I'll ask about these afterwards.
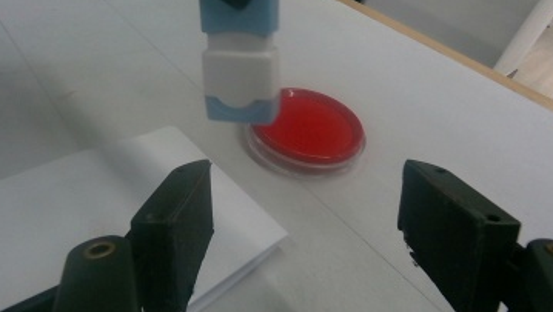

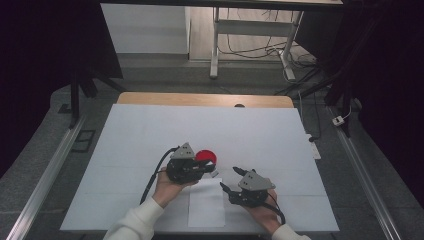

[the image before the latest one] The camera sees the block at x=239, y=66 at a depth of 107 millimetres.
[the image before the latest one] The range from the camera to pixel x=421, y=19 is 1550 millimetres.
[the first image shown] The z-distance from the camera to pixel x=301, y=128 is 215 millimetres.
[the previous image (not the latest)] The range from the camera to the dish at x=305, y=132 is 212 millimetres.
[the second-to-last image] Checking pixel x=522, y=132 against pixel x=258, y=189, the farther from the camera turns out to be pixel x=522, y=132.
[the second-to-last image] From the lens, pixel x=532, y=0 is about 1294 millimetres away.
